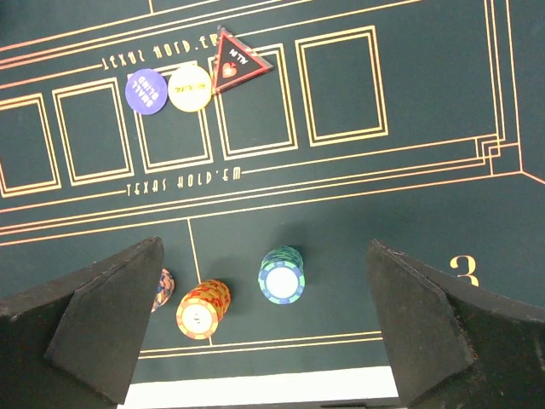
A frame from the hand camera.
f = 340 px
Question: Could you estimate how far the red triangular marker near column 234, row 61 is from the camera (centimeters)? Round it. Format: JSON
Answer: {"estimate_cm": 34}

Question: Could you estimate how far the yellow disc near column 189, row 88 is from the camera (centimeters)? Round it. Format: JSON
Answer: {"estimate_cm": 35}

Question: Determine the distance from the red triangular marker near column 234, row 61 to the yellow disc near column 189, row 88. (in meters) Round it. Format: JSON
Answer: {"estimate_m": 0.06}

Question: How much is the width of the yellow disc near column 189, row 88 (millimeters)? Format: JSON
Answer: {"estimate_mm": 47}

